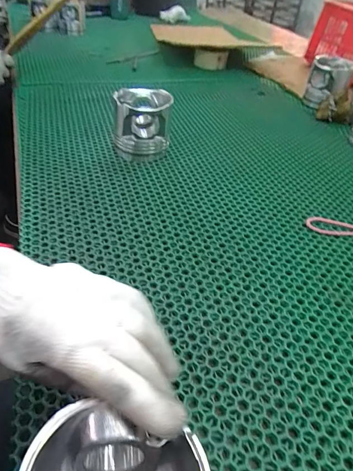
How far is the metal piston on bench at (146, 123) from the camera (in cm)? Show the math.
Edge pixels: (142, 88), (142, 159)
Actual size ≈ 12.0 cm
Apparent size = 159 − 88 = 71 px
Focal length ≈ 310 px
Depth = focal length × actual size / apparent size = 310 × 12.0 / 71 = 52.4 cm
